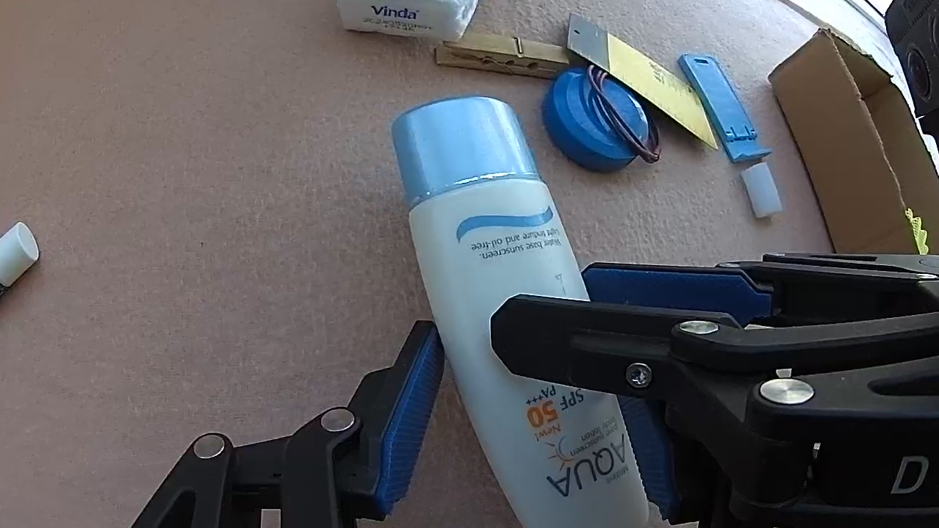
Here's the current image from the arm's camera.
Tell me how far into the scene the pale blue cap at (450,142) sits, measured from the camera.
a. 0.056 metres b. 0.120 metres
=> b. 0.120 metres
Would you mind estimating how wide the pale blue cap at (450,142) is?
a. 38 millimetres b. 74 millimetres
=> a. 38 millimetres
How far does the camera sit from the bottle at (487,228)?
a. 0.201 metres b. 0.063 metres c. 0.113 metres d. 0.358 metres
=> c. 0.113 metres
